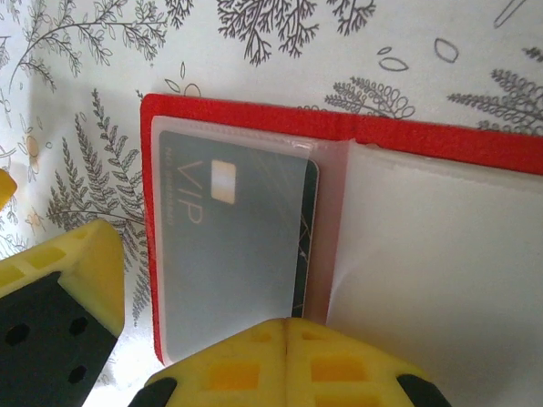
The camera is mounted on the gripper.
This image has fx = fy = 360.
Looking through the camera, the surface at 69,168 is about 168mm away.
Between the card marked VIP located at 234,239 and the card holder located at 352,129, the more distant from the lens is the card marked VIP.
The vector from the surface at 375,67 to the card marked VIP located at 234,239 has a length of 61mm.
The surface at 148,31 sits 115mm from the camera.
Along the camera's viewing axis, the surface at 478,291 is 72mm out.
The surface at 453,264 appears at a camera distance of 73mm.
